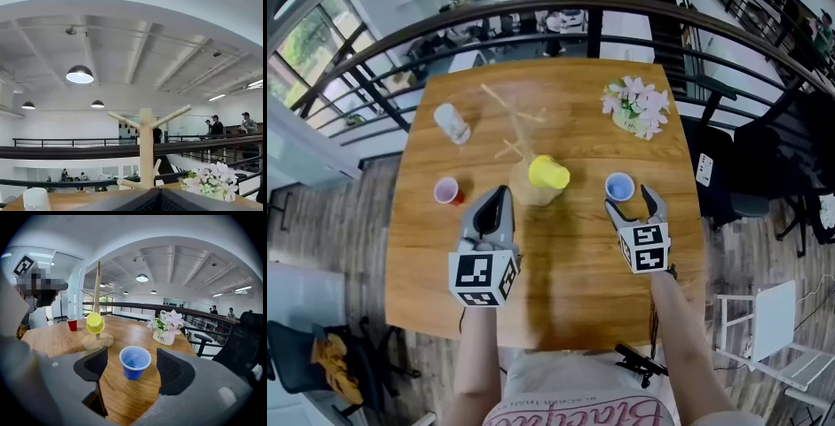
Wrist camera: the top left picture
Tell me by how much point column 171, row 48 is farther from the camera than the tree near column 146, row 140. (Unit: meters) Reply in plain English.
About 3.85m.
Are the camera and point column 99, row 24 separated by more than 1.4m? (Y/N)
Y.
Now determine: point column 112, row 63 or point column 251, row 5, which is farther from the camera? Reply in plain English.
Farther: point column 112, row 63
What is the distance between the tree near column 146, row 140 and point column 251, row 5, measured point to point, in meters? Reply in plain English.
roughly 2.75m
